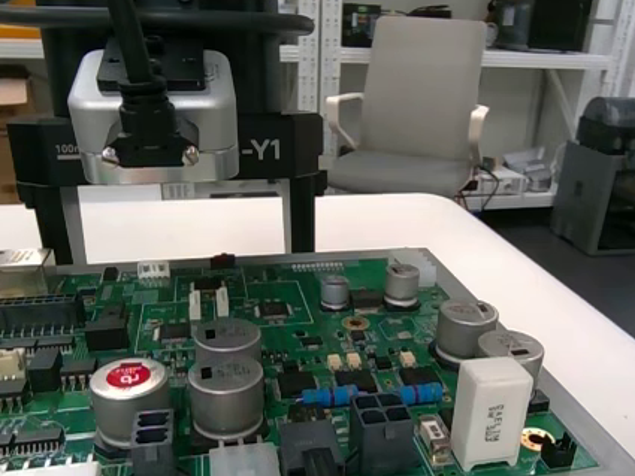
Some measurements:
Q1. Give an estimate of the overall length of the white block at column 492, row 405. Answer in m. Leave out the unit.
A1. 0.024

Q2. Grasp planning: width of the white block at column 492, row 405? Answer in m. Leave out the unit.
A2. 0.016

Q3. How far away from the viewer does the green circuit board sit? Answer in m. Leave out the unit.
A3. 0.197

